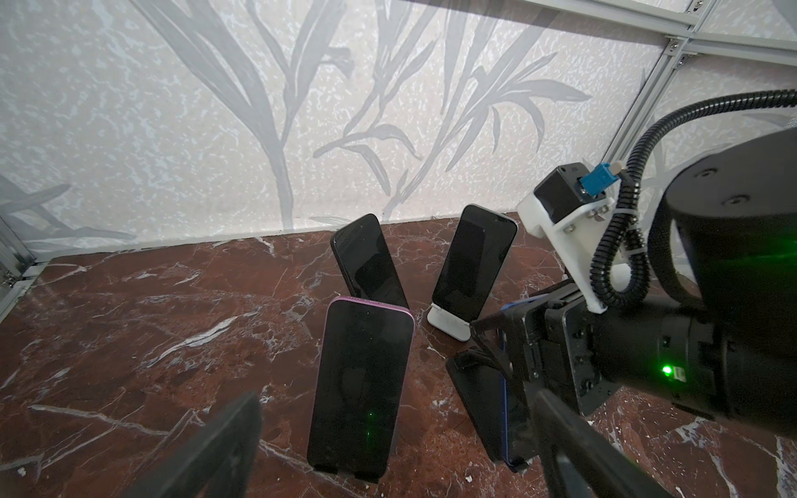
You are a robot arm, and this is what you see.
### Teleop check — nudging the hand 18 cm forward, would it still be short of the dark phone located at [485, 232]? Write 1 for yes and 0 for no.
1

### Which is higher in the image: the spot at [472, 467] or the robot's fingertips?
the robot's fingertips

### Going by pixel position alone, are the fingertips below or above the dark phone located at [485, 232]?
below

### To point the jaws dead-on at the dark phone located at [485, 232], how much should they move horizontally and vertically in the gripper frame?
4.5 in to the right / 2.2 in down

